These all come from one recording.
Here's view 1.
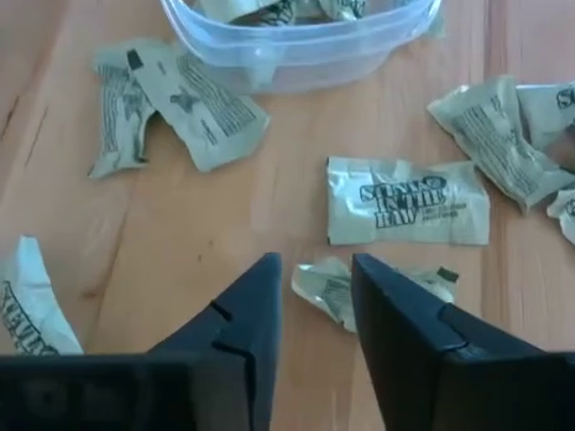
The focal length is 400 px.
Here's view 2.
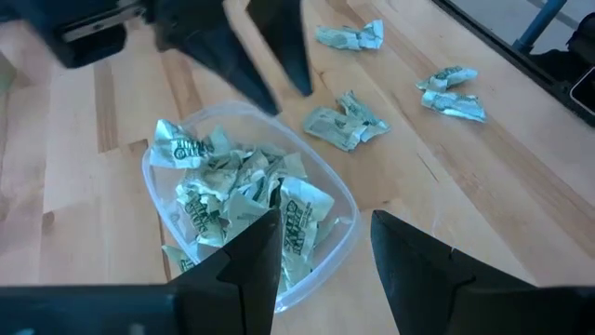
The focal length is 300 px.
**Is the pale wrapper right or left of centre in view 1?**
Left.

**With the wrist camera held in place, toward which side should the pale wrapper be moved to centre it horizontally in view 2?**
Left.

